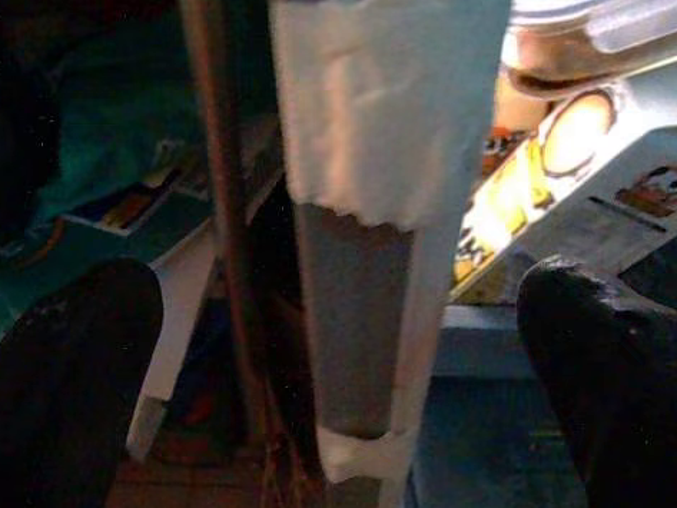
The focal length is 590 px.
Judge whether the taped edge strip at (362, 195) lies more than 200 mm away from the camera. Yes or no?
no
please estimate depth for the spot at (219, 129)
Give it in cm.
The camera is 32.4 cm from the spot at (219, 129).
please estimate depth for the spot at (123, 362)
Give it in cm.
Maybe 8.3 cm.
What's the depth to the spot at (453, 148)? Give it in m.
The camera is 0.090 m from the spot at (453, 148).
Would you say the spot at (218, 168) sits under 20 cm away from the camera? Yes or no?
no
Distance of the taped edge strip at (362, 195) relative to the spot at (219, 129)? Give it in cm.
Just about 24.7 cm.
